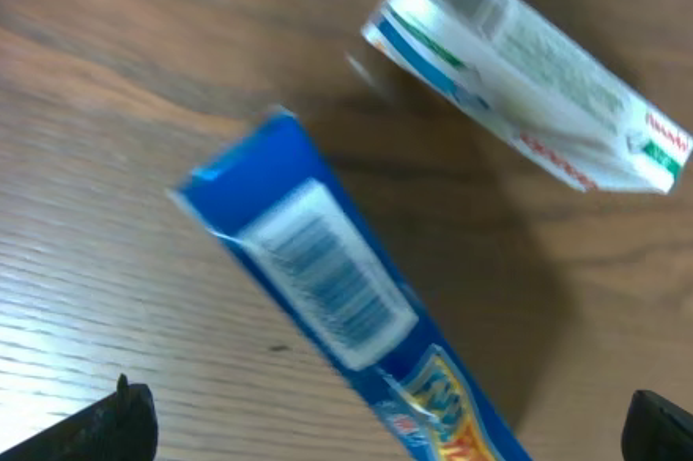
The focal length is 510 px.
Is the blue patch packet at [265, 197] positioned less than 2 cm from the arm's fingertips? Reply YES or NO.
NO.
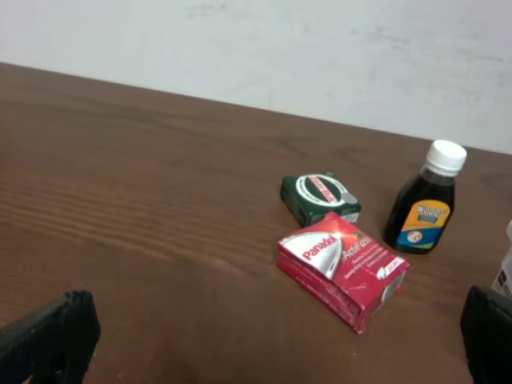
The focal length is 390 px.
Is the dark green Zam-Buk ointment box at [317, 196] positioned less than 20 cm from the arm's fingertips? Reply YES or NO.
NO.
